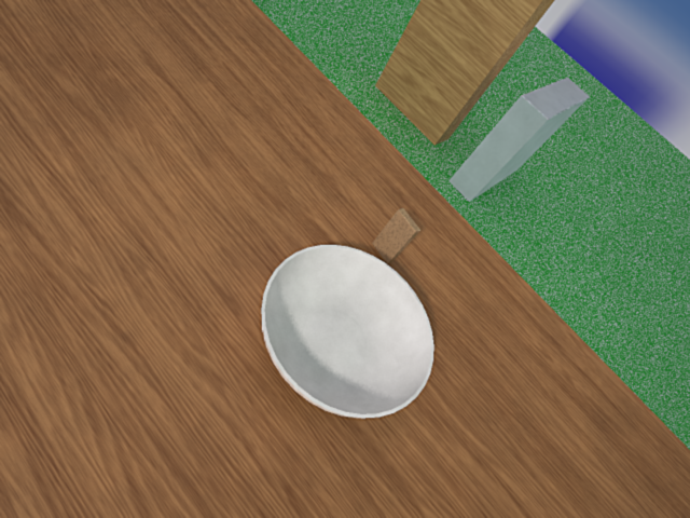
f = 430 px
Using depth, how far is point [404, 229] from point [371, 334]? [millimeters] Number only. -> 127
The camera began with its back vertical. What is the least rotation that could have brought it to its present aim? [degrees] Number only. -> 47
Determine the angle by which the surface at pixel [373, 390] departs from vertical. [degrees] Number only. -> 55
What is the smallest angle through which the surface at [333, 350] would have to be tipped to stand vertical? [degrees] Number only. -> 90
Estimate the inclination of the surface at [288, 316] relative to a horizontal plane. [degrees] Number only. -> 29
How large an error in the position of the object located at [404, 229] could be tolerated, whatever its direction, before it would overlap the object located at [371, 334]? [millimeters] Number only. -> 48
